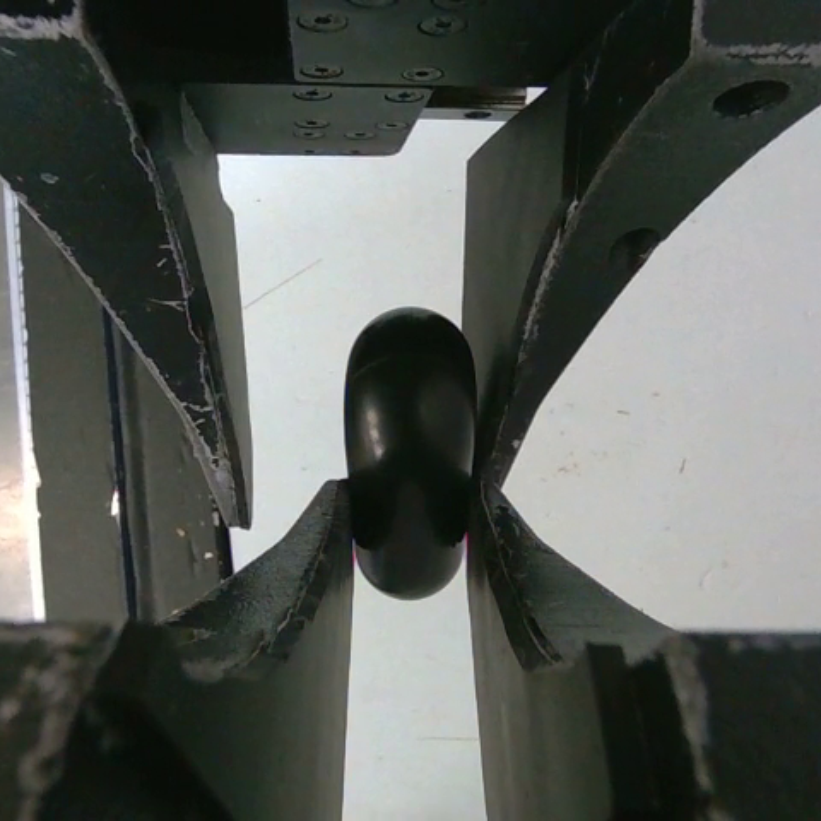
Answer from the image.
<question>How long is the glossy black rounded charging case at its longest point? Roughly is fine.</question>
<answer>That's around 60 millimetres.</answer>
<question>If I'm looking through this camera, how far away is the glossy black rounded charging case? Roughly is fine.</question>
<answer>I'd estimate 129 millimetres.</answer>
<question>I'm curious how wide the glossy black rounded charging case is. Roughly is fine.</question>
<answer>About 23 millimetres, judging by the image.</answer>
